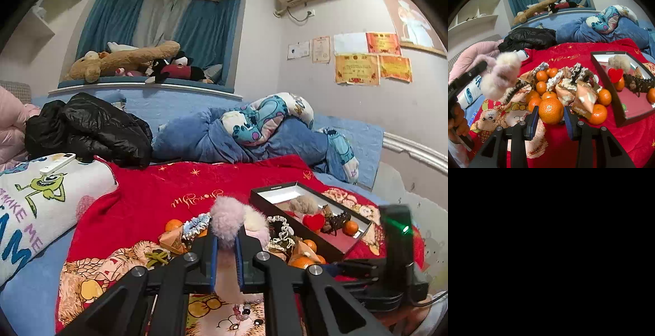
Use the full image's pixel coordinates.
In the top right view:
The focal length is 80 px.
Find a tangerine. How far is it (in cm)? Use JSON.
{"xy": [551, 111], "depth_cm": 10.2}
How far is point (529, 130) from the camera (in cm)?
7.0
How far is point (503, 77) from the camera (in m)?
0.121
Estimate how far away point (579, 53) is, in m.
0.416
